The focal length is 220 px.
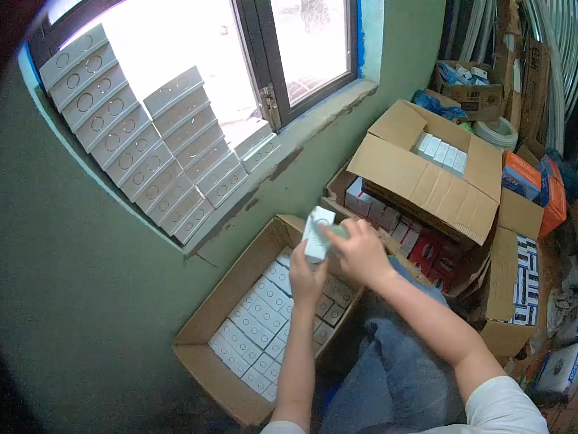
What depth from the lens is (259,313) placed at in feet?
2.15

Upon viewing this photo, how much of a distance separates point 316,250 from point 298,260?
0.04m

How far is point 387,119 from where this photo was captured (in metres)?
0.66

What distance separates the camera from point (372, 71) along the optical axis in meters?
0.64

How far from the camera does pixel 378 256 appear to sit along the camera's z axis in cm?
36.7

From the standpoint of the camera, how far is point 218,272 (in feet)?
1.76

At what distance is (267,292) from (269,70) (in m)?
0.63

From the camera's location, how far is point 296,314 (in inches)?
15.99

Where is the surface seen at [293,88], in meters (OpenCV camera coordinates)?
(0.006, -0.686, 1.051)

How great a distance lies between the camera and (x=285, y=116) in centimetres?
56.7

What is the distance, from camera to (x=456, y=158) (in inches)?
25.48

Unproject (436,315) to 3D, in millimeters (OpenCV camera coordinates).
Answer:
(218, 149, 255)

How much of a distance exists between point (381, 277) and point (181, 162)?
0.41m

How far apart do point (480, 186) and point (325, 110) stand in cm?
52.4

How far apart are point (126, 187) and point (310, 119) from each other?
491 mm

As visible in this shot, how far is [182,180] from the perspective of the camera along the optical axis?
379 mm

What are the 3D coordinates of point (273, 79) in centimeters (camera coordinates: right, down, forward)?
(-4.6, -32.3, 45.4)

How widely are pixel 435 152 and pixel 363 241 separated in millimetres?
585
